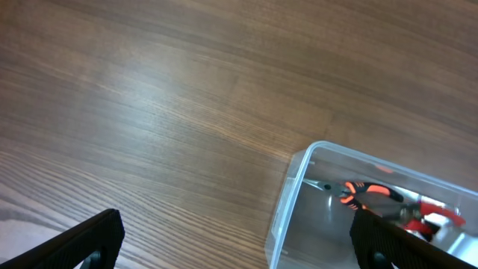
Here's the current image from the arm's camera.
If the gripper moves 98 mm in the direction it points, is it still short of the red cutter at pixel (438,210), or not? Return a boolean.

true

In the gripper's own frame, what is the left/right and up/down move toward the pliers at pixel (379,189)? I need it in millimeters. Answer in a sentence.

To center the pliers at pixel (379,189) on the tool axis, the gripper moves 222 mm right and 173 mm down.

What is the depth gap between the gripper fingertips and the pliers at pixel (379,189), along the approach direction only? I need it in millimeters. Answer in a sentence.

It's 235 mm.

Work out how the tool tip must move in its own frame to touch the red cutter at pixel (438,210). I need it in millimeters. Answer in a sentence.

It's 316 mm right, 204 mm down and 221 mm forward in the gripper's frame.

